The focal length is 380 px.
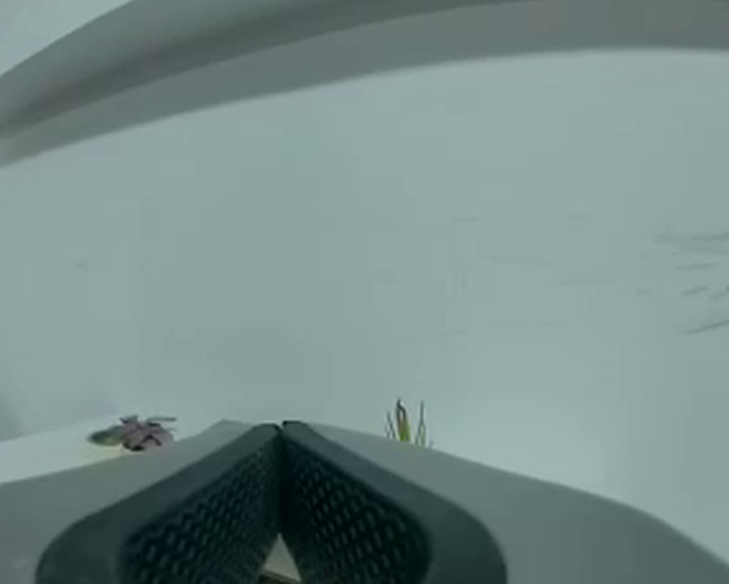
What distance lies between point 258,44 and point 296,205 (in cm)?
30.6

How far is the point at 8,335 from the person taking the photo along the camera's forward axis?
0.72m

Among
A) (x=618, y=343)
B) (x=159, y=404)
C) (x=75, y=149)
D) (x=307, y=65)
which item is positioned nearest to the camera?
(x=618, y=343)

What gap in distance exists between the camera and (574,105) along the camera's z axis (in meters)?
0.45

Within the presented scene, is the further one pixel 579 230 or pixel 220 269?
pixel 220 269

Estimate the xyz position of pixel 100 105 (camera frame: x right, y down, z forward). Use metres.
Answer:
(-0.566, -0.399, 0.642)

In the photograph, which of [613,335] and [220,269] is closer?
[613,335]

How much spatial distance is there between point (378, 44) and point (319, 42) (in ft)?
0.32

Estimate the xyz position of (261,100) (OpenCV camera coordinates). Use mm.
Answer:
(-160, -309, 553)

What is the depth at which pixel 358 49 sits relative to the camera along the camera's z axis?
515mm

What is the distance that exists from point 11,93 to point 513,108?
1107mm

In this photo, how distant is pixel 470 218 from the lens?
490mm

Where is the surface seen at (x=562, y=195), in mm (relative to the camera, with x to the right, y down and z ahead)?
(252, -114, 464)

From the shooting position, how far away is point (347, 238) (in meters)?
0.53

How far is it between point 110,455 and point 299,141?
0.54m

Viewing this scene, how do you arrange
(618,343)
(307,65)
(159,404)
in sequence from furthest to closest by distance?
1. (159,404)
2. (307,65)
3. (618,343)

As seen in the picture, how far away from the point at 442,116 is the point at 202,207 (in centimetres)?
39.9

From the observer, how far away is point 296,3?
0.51 metres

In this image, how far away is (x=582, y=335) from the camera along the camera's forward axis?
18.31 inches

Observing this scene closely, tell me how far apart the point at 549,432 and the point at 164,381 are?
0.58m

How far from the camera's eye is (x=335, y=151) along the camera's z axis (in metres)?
0.53

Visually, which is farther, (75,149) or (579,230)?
(75,149)

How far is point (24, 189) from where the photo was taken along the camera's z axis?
709 millimetres
